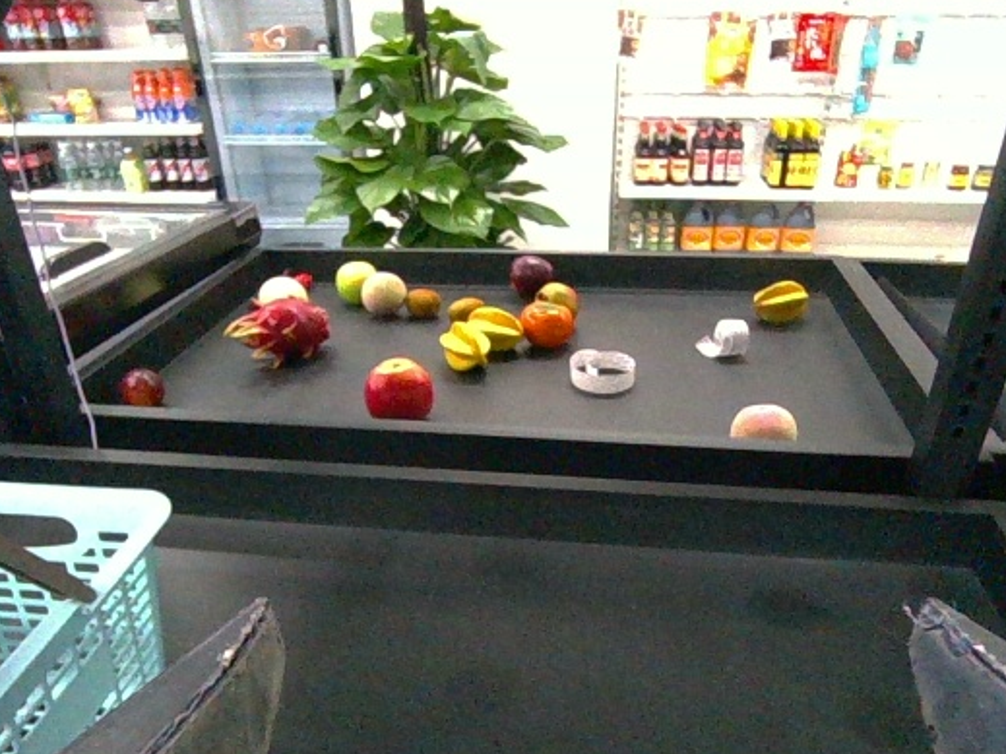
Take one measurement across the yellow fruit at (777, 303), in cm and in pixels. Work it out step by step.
Real size ≈ 8.9 cm
Opposite edges: (754, 303), (807, 303)
Apparent size = 807 − 754 = 53 px
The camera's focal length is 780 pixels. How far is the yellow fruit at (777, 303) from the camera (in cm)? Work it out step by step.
Depth = focal length × real size ÷ apparent size = 780 × 8.9 ÷ 53 = 131.0 cm
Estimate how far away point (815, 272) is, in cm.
141.0
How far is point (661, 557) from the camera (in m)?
0.786
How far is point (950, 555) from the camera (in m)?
0.758
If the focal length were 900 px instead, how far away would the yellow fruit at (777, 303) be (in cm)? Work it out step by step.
Depth = focal length × real size ÷ apparent size = 900 × 8.9 ÷ 53 = 151.1 cm
